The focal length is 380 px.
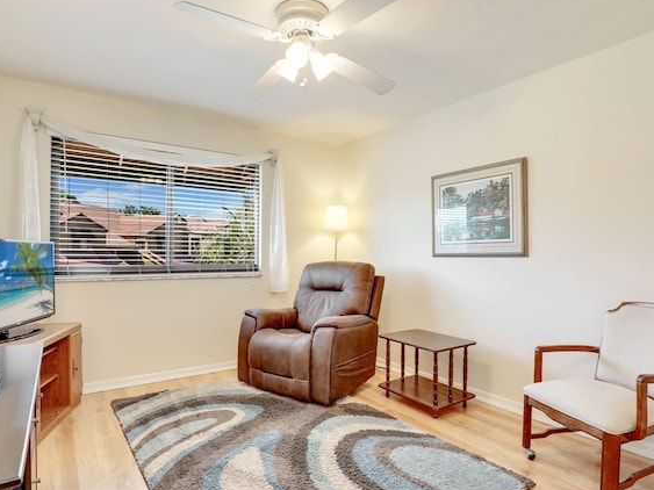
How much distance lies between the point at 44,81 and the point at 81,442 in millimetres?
2517

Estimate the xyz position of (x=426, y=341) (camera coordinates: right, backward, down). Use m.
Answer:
(0.73, -2.84, 0.72)

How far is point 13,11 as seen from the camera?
6.29 feet

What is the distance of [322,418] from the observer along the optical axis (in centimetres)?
251

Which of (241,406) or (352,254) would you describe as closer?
(241,406)

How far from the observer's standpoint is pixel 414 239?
355 cm

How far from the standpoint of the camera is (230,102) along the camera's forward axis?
10.4ft

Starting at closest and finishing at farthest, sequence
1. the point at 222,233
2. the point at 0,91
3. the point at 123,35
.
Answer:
the point at 123,35 → the point at 0,91 → the point at 222,233

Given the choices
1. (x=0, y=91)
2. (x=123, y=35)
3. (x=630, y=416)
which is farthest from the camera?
(x=0, y=91)

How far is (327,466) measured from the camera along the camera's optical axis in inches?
76.7

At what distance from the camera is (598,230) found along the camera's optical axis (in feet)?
7.89

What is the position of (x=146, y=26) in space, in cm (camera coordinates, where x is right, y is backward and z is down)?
(-99, -207, -120)

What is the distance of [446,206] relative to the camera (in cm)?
326

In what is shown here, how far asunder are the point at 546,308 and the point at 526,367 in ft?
1.48

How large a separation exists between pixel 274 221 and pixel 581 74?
2634 millimetres

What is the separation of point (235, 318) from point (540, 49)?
3137mm

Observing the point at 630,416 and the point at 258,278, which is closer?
the point at 630,416

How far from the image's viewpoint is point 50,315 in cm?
253

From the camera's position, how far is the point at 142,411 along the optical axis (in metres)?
2.54

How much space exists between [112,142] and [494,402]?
3585mm

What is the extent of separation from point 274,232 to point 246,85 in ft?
4.74

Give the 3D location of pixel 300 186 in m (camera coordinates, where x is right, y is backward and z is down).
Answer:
(-0.29, -4.09, -0.63)

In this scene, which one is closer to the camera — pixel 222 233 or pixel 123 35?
pixel 123 35
